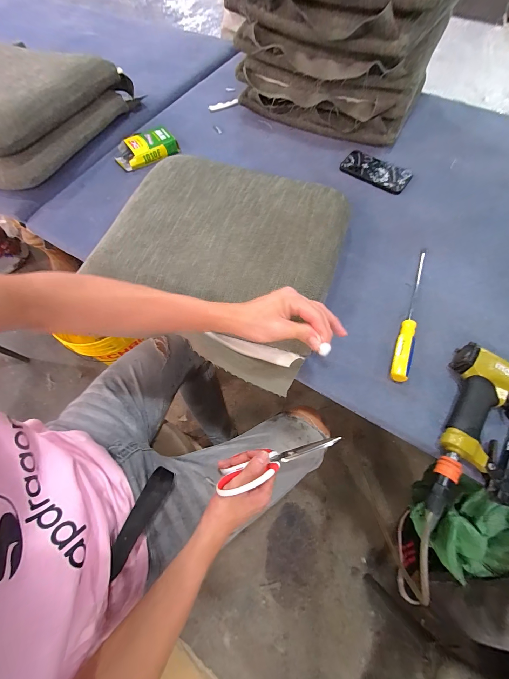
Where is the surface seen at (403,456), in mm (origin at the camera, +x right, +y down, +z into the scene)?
(602, 475, 1108)

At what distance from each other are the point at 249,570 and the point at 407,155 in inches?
54.77

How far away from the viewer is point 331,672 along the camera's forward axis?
0.852 meters

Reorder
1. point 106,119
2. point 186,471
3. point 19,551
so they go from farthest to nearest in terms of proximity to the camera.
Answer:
1. point 106,119
2. point 186,471
3. point 19,551

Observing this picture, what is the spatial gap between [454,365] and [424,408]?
91 millimetres

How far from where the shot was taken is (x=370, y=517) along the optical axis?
3.409 feet

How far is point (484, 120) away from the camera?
755 millimetres

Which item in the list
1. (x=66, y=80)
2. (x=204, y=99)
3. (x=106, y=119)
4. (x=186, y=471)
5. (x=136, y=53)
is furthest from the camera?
(x=136, y=53)

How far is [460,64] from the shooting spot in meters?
1.205

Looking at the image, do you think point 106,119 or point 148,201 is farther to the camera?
point 106,119

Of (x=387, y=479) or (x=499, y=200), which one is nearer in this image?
(x=499, y=200)

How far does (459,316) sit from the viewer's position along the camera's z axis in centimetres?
50.5

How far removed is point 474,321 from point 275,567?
1.036 meters

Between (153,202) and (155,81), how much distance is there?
0.723m

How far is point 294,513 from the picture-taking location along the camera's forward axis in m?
1.053

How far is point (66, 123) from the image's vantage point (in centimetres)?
62.2

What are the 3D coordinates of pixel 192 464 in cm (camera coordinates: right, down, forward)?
(-11.1, 22.5, 49.2)

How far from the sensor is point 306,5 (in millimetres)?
538

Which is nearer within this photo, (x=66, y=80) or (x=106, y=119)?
(x=66, y=80)

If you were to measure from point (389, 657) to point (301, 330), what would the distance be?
1.225m

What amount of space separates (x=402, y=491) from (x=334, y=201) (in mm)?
1090

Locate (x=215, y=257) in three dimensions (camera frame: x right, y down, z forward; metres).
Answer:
(-0.070, -0.146, 0.487)

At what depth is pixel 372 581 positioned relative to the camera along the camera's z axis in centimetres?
94.7
